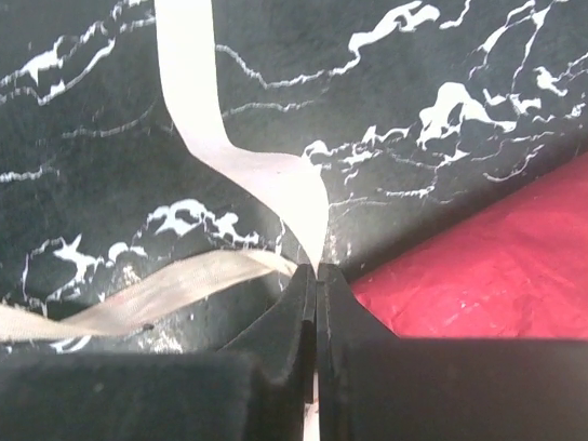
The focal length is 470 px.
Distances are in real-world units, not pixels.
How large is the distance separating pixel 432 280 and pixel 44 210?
0.595 ft

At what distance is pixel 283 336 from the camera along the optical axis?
3.36 inches

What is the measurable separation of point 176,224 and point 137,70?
0.243 ft

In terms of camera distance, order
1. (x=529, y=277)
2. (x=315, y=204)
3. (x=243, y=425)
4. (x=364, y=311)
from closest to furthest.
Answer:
(x=243, y=425) → (x=364, y=311) → (x=529, y=277) → (x=315, y=204)

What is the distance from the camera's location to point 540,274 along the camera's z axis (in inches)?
8.21

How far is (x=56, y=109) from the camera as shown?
218 mm

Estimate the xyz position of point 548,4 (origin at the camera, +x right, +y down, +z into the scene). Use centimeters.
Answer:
(14.1, -11.9, 24.7)

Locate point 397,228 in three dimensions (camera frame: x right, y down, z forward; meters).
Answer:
(0.055, 0.004, 0.247)

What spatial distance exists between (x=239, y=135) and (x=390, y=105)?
0.079 m

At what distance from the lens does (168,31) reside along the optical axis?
22.2cm

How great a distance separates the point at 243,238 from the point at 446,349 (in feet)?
0.675

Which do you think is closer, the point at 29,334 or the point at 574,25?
the point at 29,334

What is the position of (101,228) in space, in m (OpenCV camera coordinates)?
(-0.090, 0.004, 0.226)

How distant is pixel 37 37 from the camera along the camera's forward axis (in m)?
0.214

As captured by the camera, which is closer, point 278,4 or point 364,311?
point 364,311

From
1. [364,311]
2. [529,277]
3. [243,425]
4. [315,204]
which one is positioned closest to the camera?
[243,425]

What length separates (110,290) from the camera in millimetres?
229

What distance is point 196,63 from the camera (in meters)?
0.225

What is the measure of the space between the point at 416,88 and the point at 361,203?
0.067 meters

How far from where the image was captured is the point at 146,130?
0.225 meters

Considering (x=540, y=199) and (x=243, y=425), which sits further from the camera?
(x=540, y=199)

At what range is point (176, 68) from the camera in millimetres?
224

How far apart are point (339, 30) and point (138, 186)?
0.410 feet
